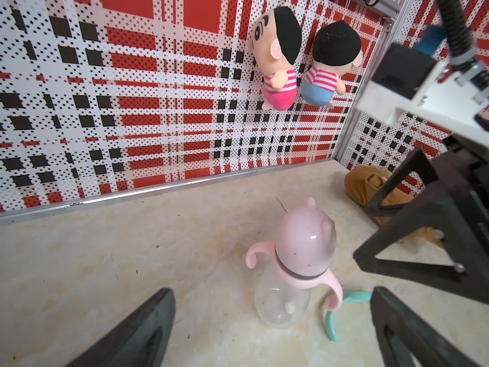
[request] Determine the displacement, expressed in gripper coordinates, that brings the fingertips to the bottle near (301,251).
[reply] 0.031 metres right, then 0.066 metres down, then 0.095 metres forward
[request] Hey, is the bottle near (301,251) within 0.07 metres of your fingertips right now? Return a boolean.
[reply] False
